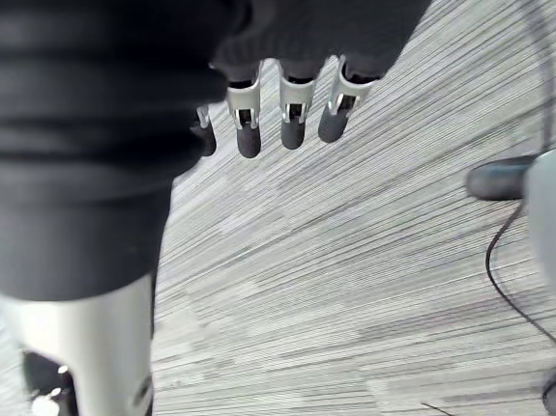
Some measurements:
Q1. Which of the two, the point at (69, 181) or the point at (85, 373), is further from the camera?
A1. point at (85, 373)

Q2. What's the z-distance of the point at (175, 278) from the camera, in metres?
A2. 0.983

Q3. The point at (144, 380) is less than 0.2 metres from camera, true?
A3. Yes

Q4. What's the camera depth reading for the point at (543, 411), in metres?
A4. 0.504

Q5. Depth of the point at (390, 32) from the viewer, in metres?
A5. 0.073

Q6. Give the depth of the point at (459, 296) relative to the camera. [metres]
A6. 0.555

